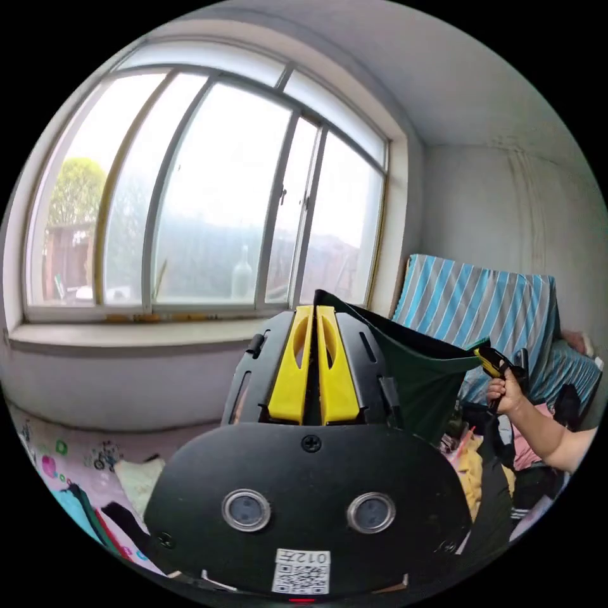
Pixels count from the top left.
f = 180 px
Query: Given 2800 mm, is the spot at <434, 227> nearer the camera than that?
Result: Yes
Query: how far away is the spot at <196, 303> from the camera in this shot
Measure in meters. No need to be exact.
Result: 0.84 m
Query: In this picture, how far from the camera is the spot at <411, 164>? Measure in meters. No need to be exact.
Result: 1.46 m
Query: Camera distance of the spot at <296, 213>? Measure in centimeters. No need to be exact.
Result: 114 cm
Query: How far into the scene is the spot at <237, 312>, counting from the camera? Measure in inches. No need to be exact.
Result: 39 in
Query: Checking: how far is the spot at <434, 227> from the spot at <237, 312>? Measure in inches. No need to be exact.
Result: 98 in
